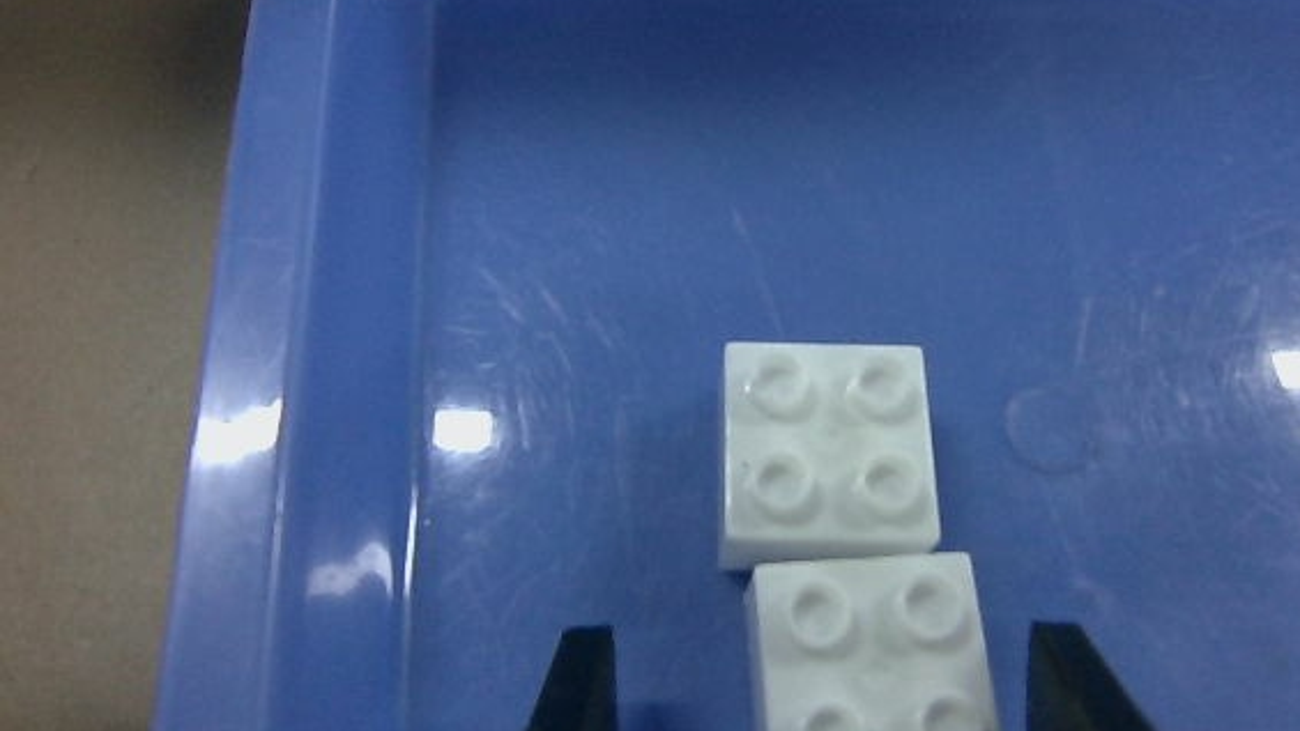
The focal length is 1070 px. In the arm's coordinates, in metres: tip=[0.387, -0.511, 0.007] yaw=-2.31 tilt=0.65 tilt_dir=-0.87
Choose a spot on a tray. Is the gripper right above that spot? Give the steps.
Tray: at (1054, 77)
Spot straight below the gripper: (819, 679)
Gap right in the picture ≈ 0.057 m
Gap up in the picture ≈ 0.123 m
Picture right, in the arm's axes = (cos(yaw), sin(yaw)) = (cos(-2.31), sin(-2.31)) = (-0.674, -0.739)
Picture up, in the arm's axes = (-sin(yaw), cos(yaw)) = (0.739, -0.674)
Move = gap right · picture right + gap up · picture up = 0.057 · (-0.674, -0.739) + 0.123 · (0.739, -0.674) = (0.052, -0.125) m
Target = tip + move = (0.387, -0.511) + (0.052, -0.125) = (0.439, -0.636) m
Distance to move = √(0.052² + (-0.125)²) = 0.135 m
Lined up (within 0.02 m)? 0.135 ≥ 0.02, so no
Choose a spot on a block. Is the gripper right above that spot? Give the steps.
Block: at (831, 465)
Spot straight below the gripper: (819, 679)
Gap right in the picture ≈ 0.001 m
Gap up in the picture ≈ 0.030 m
Picture right, in the arm's axes = (cos(yaw), sin(yaw)) = (cos(-2.31), sin(-2.31)) = (-0.674, -0.739)
Picture up, in the arm's axes = (-sin(yaw), cos(yaw)) = (0.739, -0.674)
Move = gap right · picture right + gap up · picture up = 0.001 · (-0.674, -0.739) + 0.030 · (0.739, -0.674) = (0.021, -0.021) m
Target = tip + move = (0.387, -0.511) + (0.021, -0.021) = (0.408, -0.532) m
Distance to move = √(0.021² + (-0.021)²) = 0.030 m
Lined up (within 0.02 m)? 0.030 ≥ 0.02, so no
